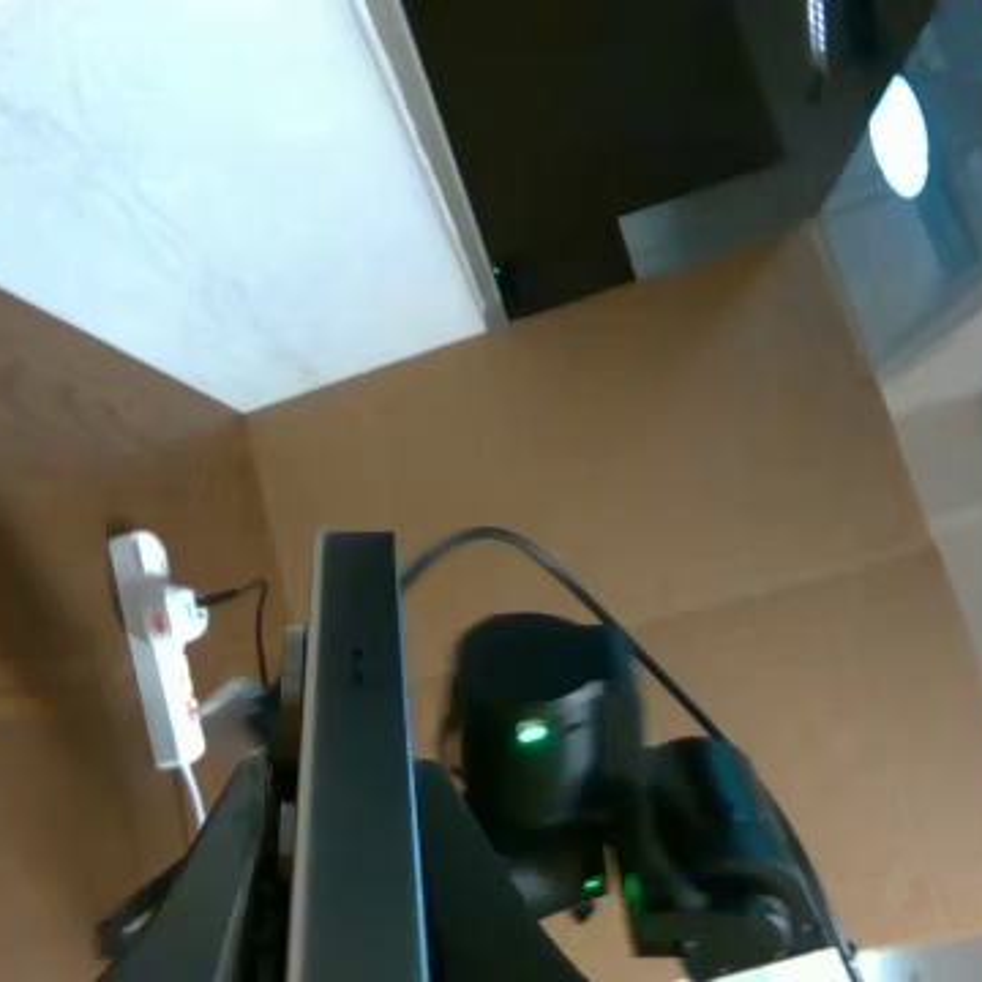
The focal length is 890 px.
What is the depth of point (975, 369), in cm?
264.1
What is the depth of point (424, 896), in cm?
6.7
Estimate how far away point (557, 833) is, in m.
0.335
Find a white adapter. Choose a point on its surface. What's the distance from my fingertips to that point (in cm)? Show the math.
Where the fingertips would meet: at (360, 806), depth ≈ 9.5 cm
White adapter: at (165, 615), depth ≈ 75.7 cm
Forward = object depth - fingertip depth = 75.7 - 9.5 = 66.2 cm
Right of the fingertips ≈ -17.4 cm
Down from the fingertips ≈ 7.1 cm
Straight-line distance = sqrt(forward^2 + right^2 + down^2) = sqrt(66.2^2 + (-17.4)^2 + 7.1^2) = 68.8 cm
